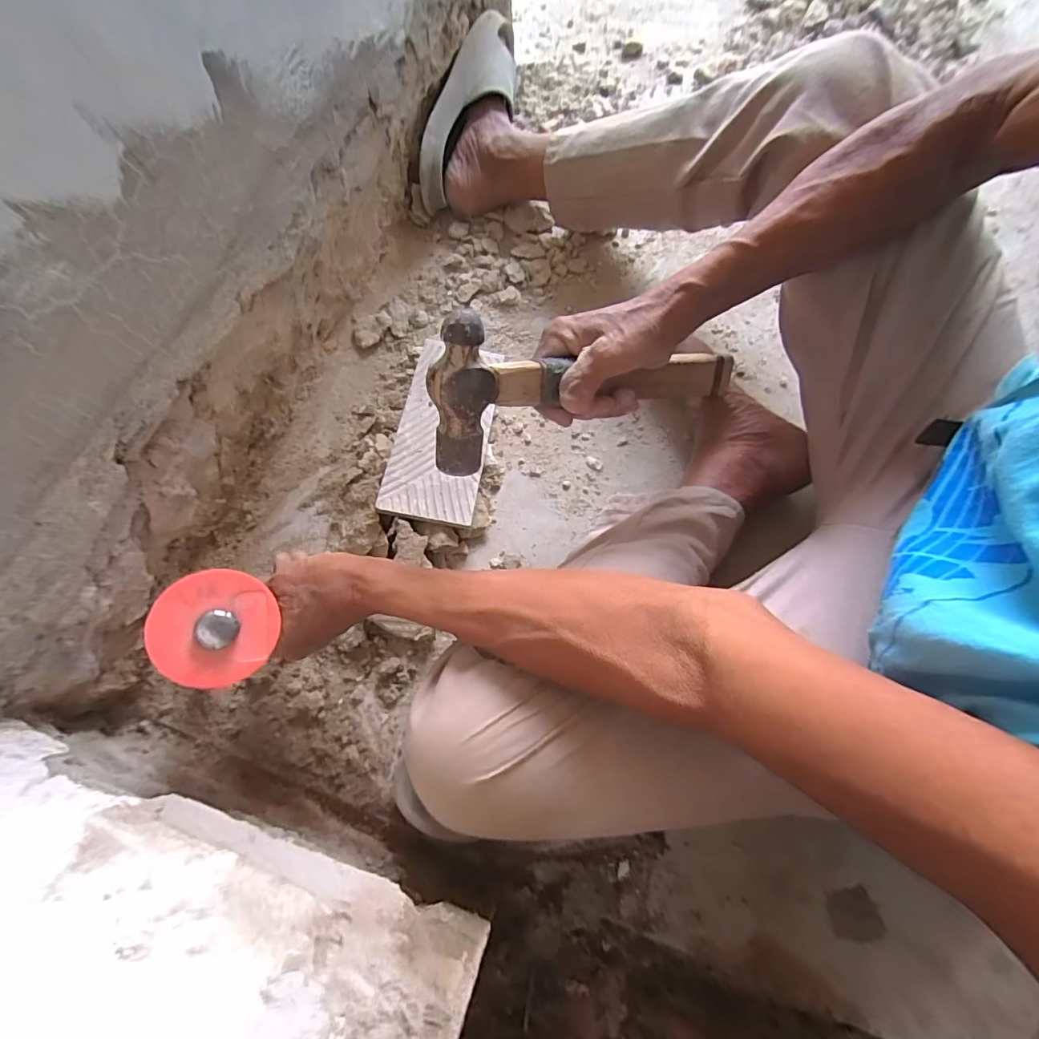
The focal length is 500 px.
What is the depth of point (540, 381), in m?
0.38
